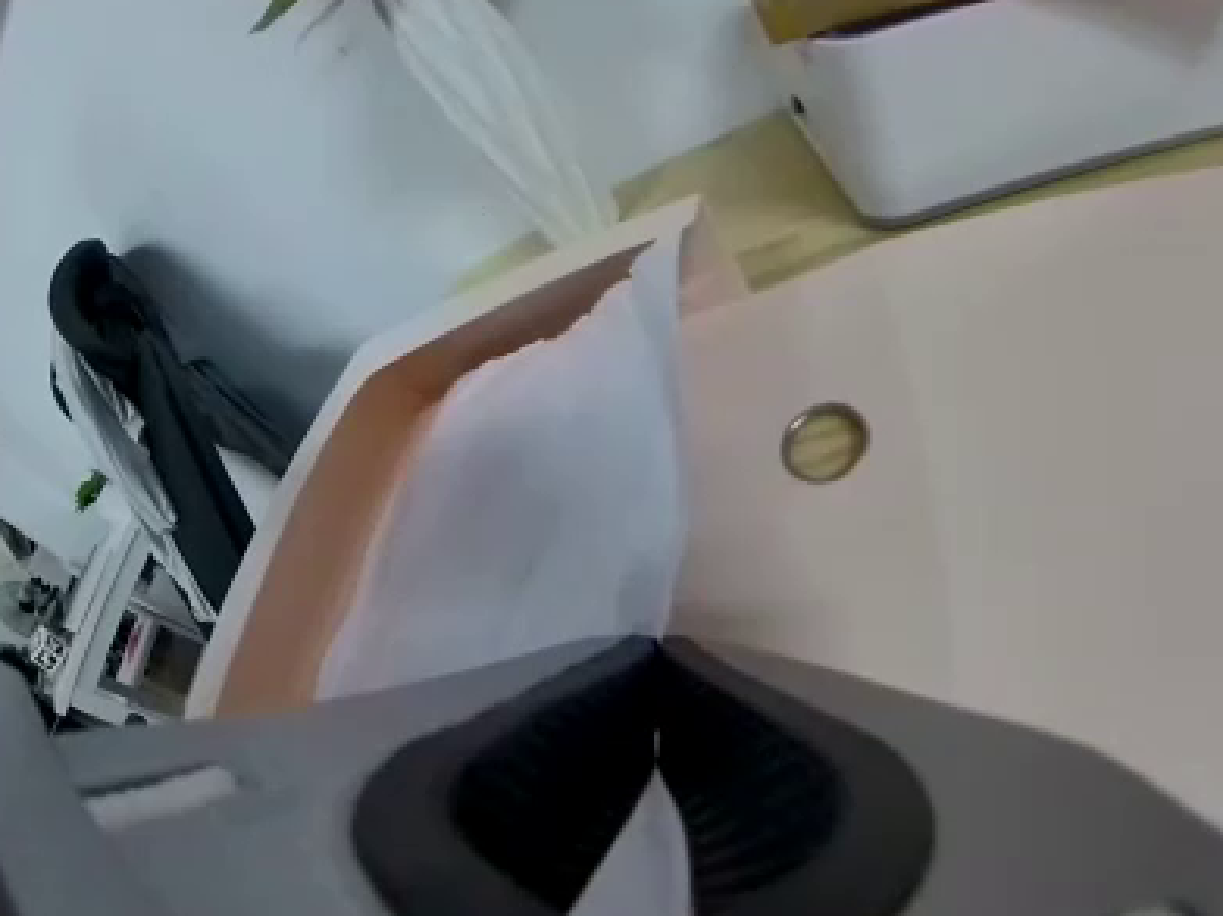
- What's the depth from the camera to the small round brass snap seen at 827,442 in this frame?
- about 15.2 centimetres
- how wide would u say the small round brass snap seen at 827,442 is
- about 2.9 centimetres
